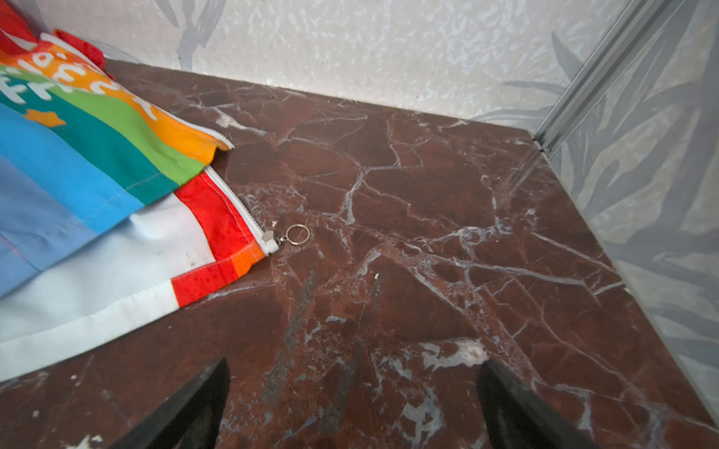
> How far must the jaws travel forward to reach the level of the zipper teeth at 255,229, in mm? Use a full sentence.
The along-axis distance from the fingertips to the zipper teeth at 255,229 works out to 134mm.
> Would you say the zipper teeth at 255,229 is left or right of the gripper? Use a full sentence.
Measured against the claw, the zipper teeth at 255,229 lies left.
